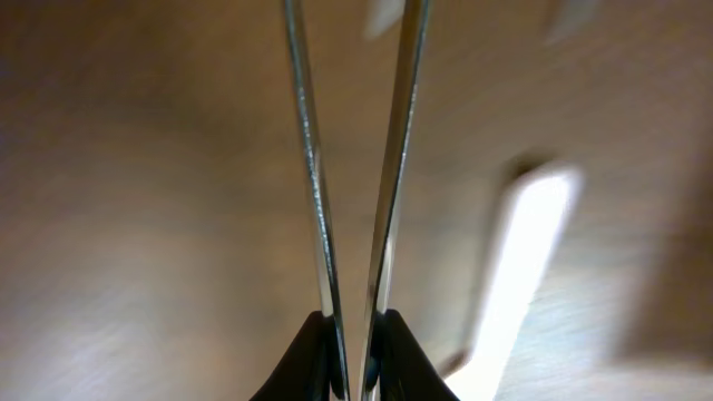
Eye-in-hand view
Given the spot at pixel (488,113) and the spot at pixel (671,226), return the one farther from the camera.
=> spot at pixel (671,226)
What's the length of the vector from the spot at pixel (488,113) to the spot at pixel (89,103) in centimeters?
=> 14.5
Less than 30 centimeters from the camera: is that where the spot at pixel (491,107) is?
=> yes
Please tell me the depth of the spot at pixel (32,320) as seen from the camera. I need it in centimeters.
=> 14.3
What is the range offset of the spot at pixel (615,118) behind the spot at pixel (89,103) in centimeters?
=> 2.6
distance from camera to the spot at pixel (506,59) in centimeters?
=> 13.7
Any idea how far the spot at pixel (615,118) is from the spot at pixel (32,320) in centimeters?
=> 25.1
